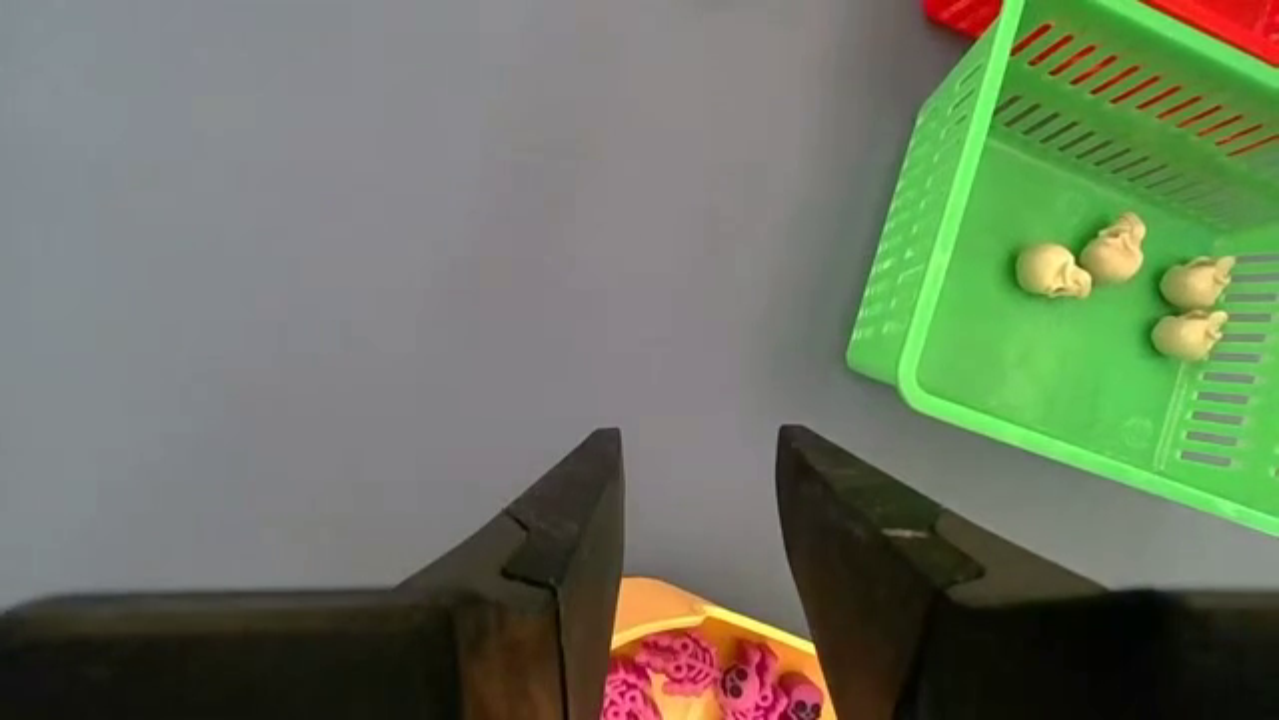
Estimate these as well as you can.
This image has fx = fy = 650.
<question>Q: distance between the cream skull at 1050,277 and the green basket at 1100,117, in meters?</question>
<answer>0.048 m</answer>
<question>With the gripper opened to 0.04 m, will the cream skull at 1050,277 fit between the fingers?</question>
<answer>yes</answer>
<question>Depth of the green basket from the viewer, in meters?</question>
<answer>0.190 m</answer>
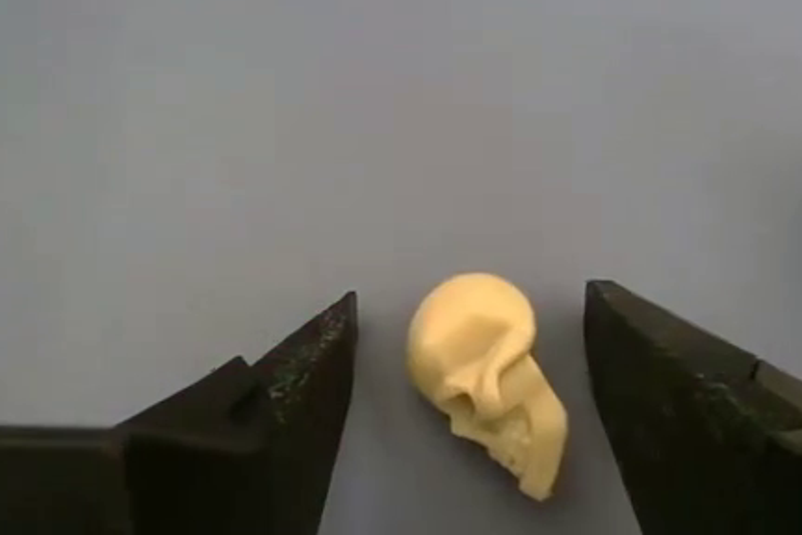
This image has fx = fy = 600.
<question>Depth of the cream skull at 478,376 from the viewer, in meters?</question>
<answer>0.091 m</answer>
